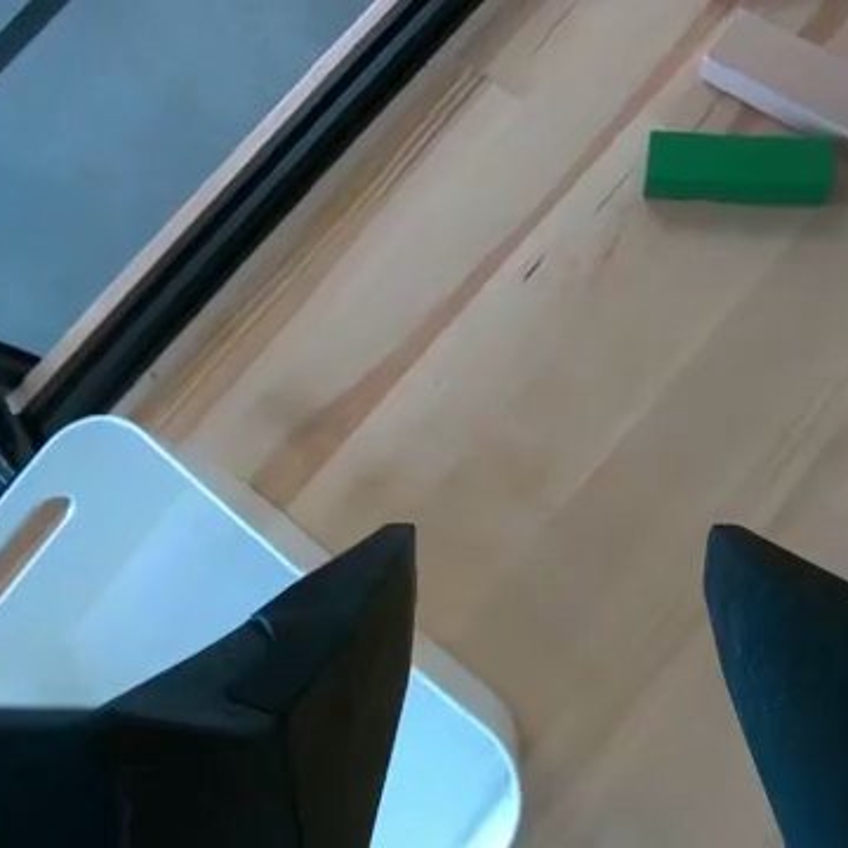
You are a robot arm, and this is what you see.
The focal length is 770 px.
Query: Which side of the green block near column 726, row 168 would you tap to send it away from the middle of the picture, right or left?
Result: Left.
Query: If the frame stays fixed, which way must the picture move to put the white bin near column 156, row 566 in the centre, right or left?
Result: Right.
